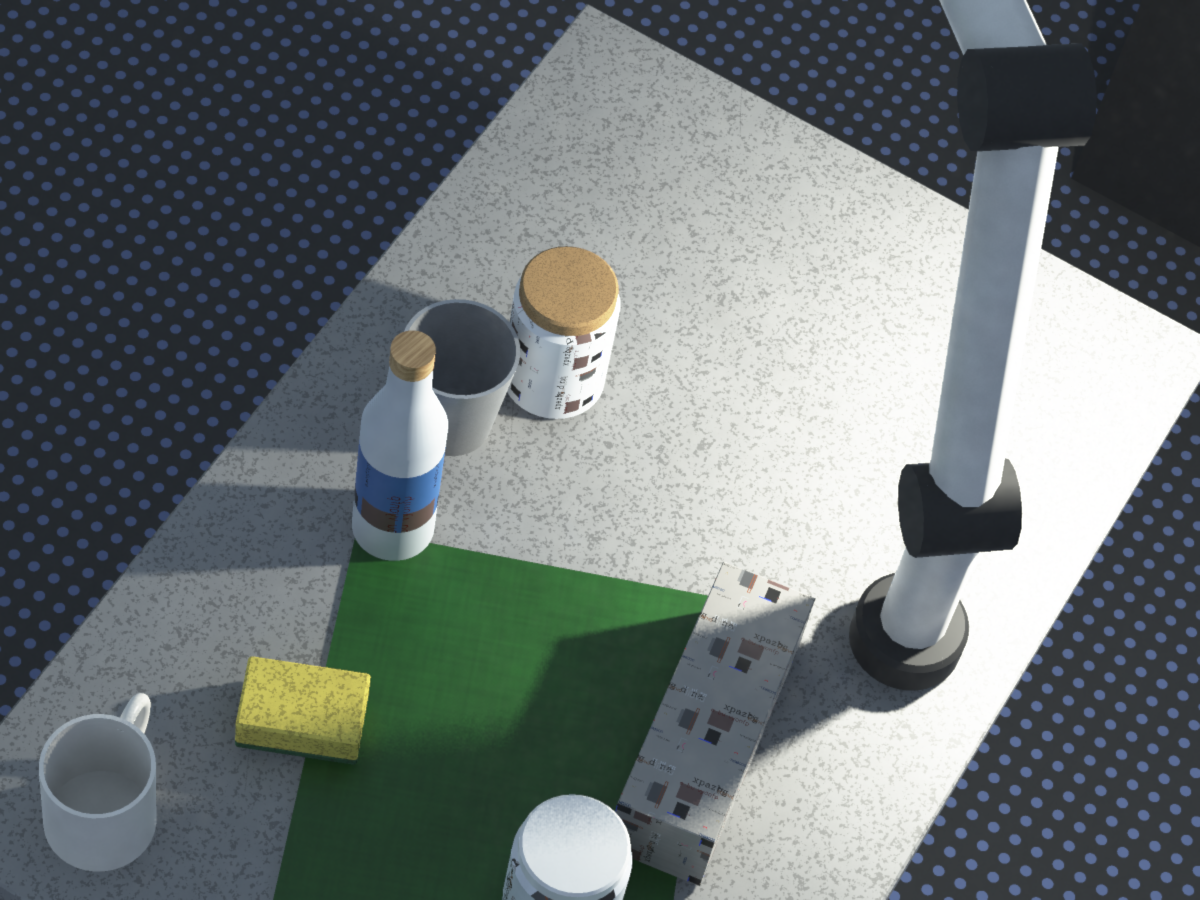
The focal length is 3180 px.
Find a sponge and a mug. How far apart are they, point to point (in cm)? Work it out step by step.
Sponge: pixel (302, 710), depth: about 218.6 cm
Mug: pixel (100, 788), depth: about 217.3 cm
Offset across the image: about 14.7 cm
Depth offset = 218.6 - 217.3 = 1.3 cm
Straight-line distance = sqrt(offset across the image^2 + depth offset^2) = sqrt(14.7^2 + 1.3^2) = 14.8 cm
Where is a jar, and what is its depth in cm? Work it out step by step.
Location: (569, 853)
Edge pixels: (512, 847), (630, 847)
Size in pixels = 630 - 512 = 118 px
Actual size: about 7.8 cm
Depth = focal length * actual size / size in pixels = 3180 * 7.8 / 118 = 210.2 cm
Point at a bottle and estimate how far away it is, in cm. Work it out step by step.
Location: (400, 455)
Edge pixels: (359, 440), (444, 449)
Size in pixels = sqrt((444 - 359)^2 + (449 - 440)^2) = 85 px
Actual size: about 5.9 cm
Depth = focal length * actual size / size in pixels = 3180 * 5.9 / 85 = 220.7 cm
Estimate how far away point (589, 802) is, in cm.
210.6
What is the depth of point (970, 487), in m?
2.107
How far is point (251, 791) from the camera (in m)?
2.189
